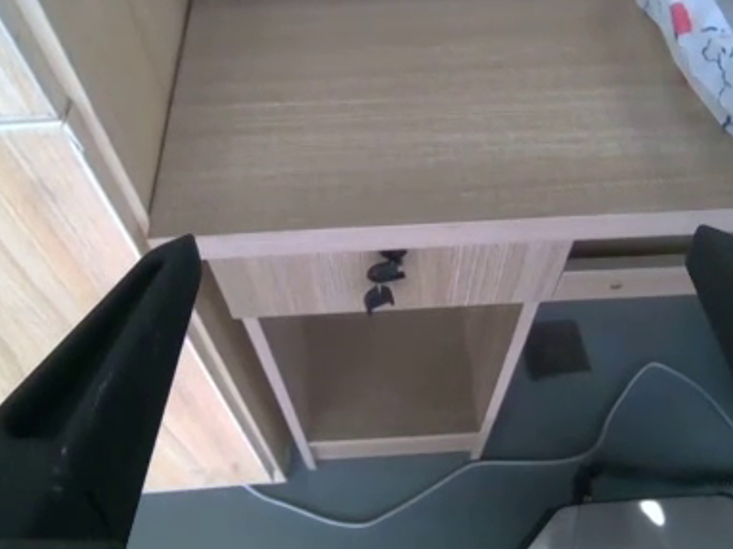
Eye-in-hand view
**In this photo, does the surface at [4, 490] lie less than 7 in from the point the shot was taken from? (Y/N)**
Y

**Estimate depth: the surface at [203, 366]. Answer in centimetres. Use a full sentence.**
The camera sees the surface at [203, 366] at a depth of 59.5 cm.

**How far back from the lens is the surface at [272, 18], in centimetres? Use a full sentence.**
From the viewpoint of this photo, the surface at [272, 18] is 55.8 cm away.

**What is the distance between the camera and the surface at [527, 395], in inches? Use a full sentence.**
Along the camera's viewing axis, the surface at [527, 395] is 42.3 in out.

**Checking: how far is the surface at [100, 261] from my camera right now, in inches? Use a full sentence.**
Relative to the camera, the surface at [100, 261] sits at a depth of 17.8 in.

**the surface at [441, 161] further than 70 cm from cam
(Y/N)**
N

